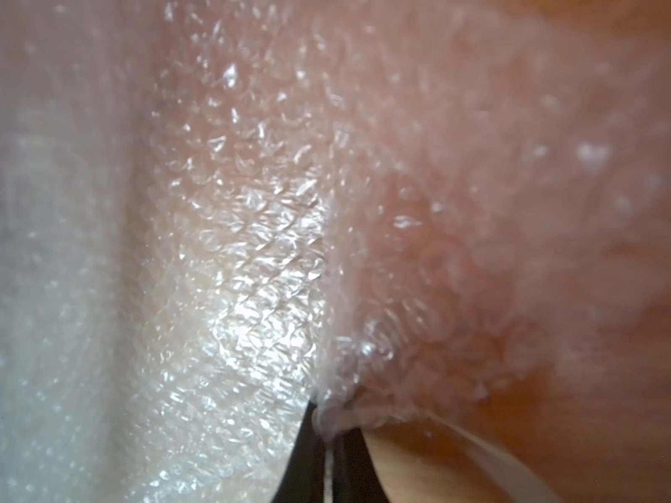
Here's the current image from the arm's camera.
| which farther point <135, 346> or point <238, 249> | point <135, 346> |
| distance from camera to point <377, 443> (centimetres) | 8.6 |
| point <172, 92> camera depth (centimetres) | 8.6 |
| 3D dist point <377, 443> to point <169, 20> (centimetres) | 13.5 |
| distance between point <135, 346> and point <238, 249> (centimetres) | 6.4 |
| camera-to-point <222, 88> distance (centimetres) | 8.1 |
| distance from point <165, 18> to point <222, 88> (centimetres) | 2.8 |
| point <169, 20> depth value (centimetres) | 8.3 |
